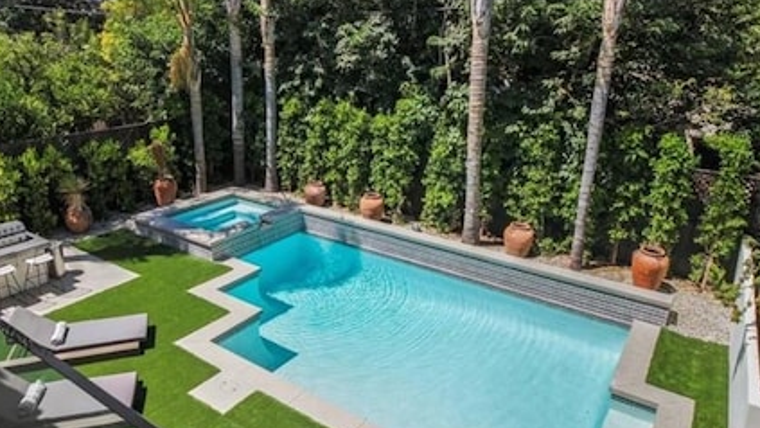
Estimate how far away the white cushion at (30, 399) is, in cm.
314.8
